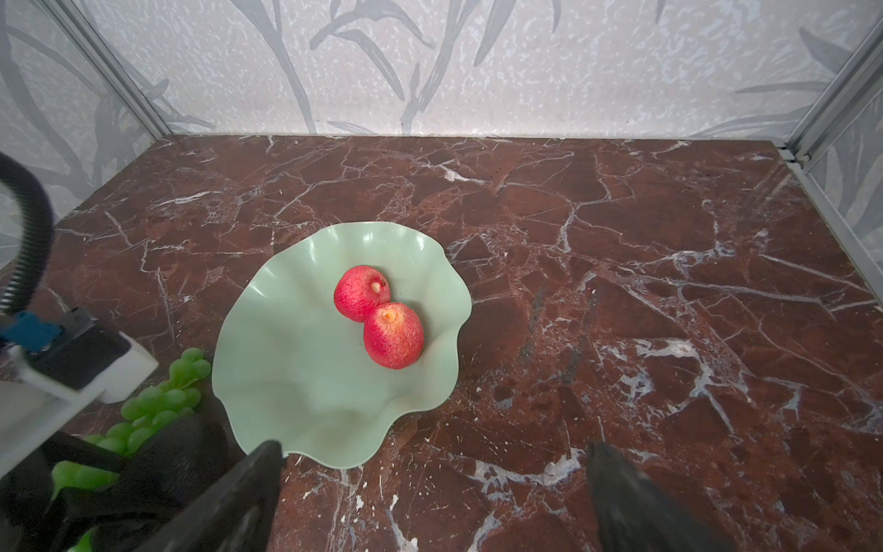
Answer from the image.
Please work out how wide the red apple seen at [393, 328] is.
5.4 centimeters

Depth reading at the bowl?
30.2 centimeters

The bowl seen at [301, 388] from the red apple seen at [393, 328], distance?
11.2 centimeters

